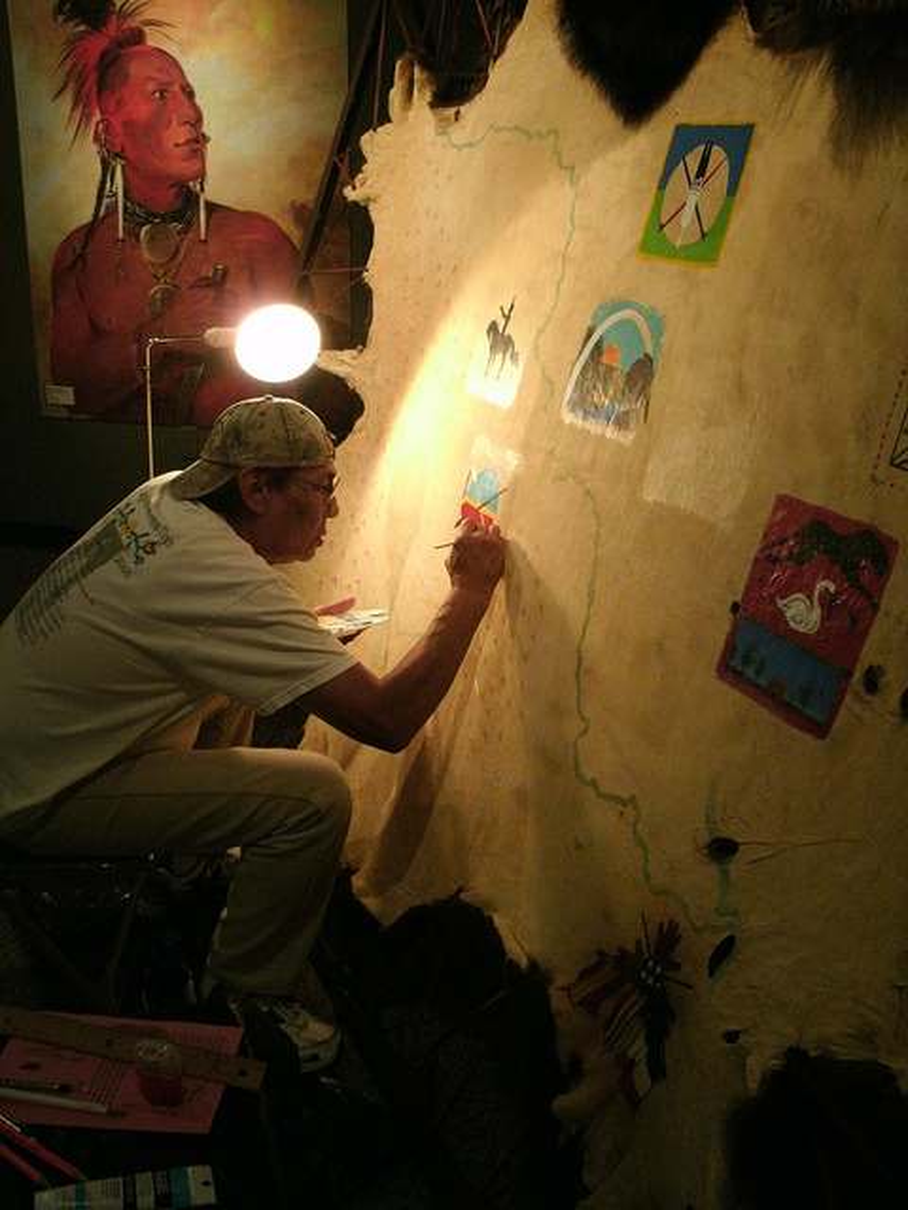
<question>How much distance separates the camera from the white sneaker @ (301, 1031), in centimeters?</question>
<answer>The depth is 201.3 cm.</answer>
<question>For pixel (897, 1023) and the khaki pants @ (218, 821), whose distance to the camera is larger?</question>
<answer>The khaki pants @ (218, 821) is more distant.</answer>
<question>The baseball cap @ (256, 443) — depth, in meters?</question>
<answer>About 1.950 m.</answer>
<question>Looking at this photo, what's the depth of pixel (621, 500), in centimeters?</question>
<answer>About 178.6 cm.</answer>
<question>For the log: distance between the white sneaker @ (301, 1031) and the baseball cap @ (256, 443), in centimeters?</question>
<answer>Approximately 89.7 cm.</answer>
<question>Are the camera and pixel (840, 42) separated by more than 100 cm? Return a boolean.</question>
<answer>True</answer>
